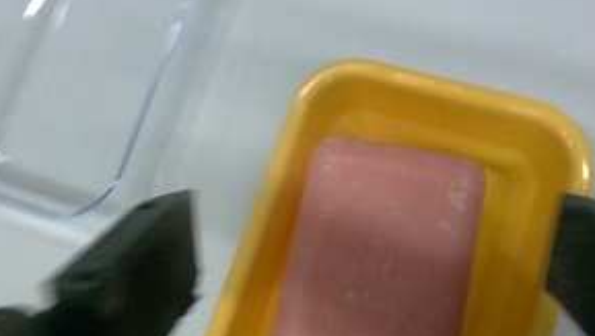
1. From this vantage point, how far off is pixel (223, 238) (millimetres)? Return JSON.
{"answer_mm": 175}
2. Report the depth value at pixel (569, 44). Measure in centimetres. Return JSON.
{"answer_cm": 16.5}
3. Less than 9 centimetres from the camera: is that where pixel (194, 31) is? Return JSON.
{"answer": false}
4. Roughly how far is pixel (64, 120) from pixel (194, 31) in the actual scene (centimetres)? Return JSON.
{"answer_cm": 6.9}
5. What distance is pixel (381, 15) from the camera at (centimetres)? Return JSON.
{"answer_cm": 18.5}
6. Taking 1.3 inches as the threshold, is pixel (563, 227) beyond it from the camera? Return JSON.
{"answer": true}
